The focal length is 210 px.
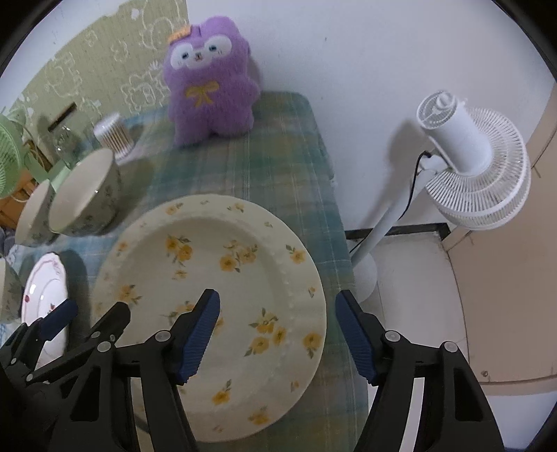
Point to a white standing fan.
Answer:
(470,153)

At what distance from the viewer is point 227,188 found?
22.9 cm

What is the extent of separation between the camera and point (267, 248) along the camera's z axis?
0.537 ft

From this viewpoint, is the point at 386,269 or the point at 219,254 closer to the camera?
the point at 219,254

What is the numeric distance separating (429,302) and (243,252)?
41.00 inches

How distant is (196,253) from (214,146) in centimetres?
16.2

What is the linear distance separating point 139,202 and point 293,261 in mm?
210

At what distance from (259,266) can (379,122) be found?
1.514 feet

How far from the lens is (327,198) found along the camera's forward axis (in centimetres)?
21.6

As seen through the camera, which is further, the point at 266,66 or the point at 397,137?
the point at 397,137

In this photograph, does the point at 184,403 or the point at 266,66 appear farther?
the point at 266,66

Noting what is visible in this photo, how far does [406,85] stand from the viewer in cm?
30.9

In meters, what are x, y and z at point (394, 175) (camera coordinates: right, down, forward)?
(0.367, -0.197, 0.580)

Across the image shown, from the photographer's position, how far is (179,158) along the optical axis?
0.856ft

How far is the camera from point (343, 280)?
0.176 m

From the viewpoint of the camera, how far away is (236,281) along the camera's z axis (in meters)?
0.173

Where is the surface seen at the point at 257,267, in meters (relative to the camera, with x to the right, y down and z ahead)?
(-0.015, 0.023, 0.167)

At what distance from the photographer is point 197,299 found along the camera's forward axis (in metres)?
0.170
